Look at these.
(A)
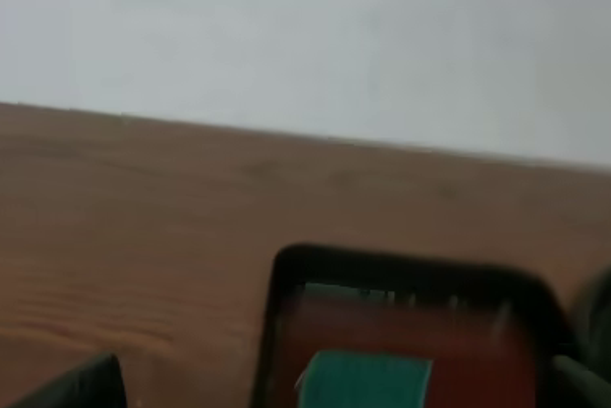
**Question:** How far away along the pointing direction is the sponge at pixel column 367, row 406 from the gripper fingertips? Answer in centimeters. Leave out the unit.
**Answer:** 13.9

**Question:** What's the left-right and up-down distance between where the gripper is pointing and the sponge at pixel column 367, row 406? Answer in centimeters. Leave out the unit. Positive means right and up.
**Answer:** (+2.0, -16.1)

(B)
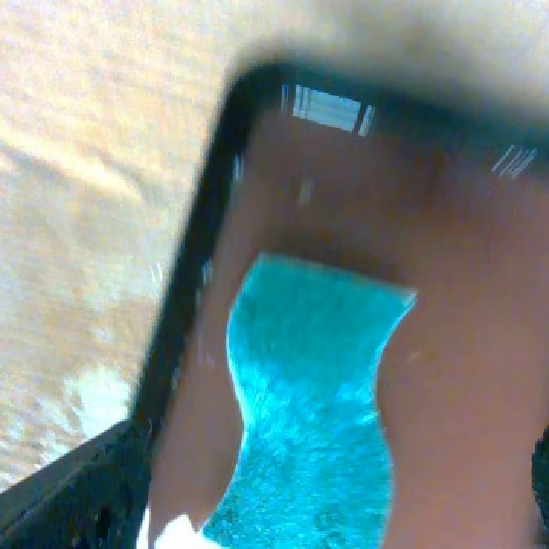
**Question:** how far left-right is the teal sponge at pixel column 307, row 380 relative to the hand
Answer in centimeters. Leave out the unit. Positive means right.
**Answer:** -1.4

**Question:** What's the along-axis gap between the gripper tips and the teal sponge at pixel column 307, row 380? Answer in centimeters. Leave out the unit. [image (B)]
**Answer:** 9.5

